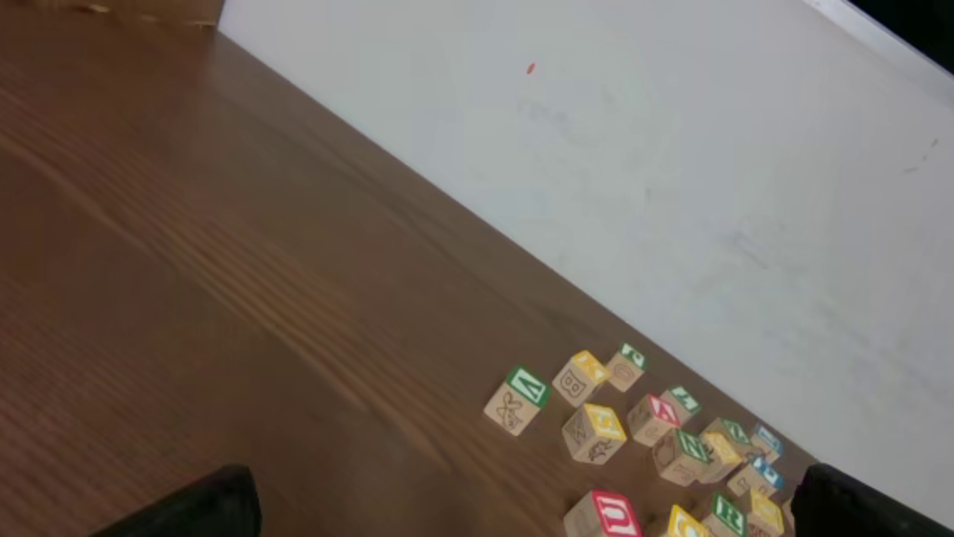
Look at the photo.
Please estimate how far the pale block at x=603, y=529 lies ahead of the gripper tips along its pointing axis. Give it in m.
0.15 m from the fingertips.
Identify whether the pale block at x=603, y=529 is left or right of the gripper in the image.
I'm going with right.
